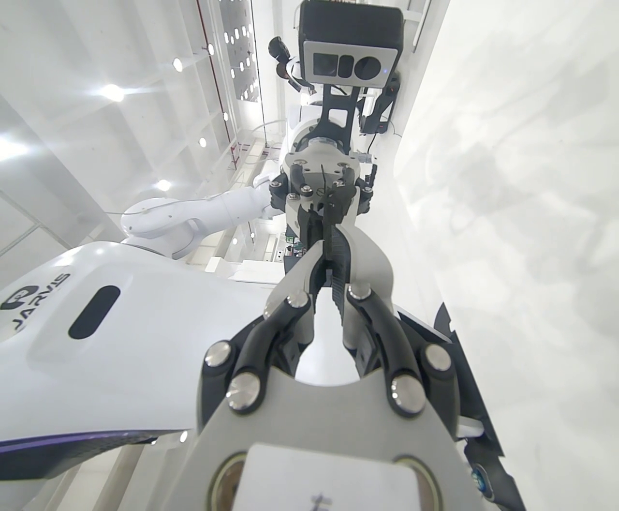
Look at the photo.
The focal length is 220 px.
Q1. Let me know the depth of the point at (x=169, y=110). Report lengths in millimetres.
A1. 4548 mm.

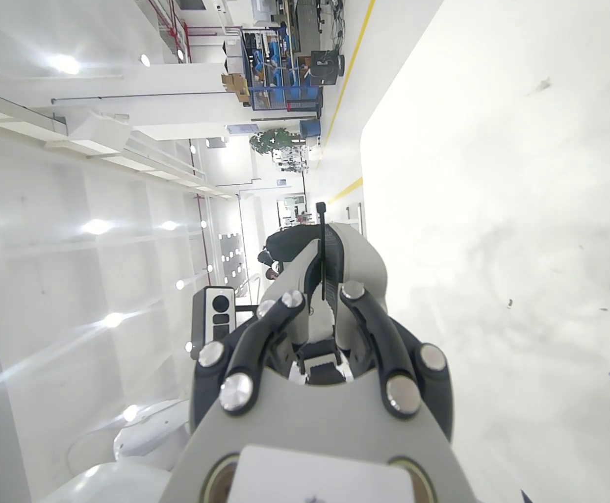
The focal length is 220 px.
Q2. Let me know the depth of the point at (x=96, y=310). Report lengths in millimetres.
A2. 4185 mm.

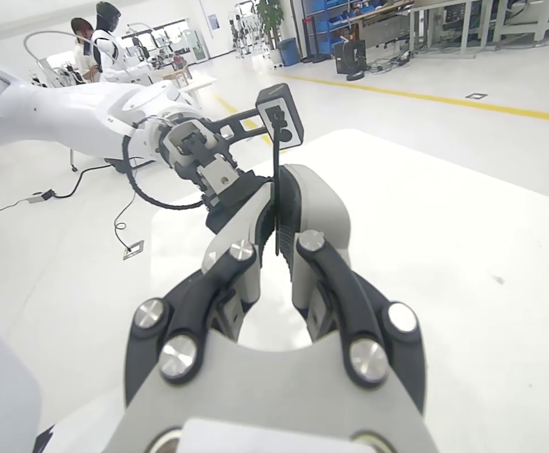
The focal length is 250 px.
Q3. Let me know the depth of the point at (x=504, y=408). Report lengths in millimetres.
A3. 239 mm.

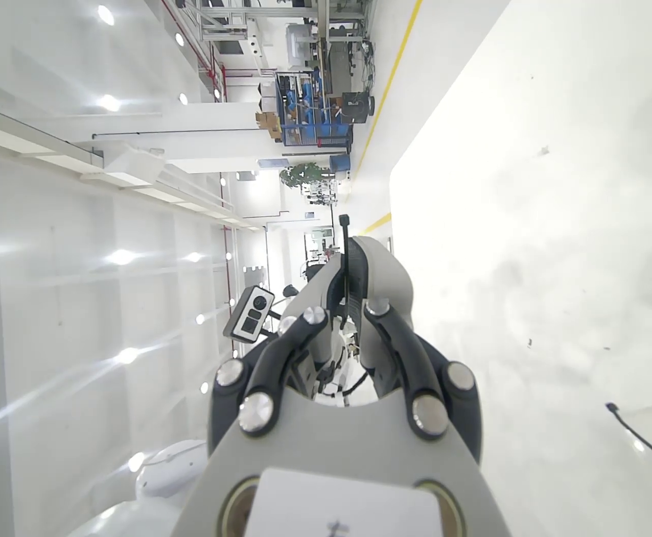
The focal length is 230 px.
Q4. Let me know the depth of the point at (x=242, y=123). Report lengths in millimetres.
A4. 4614 mm.

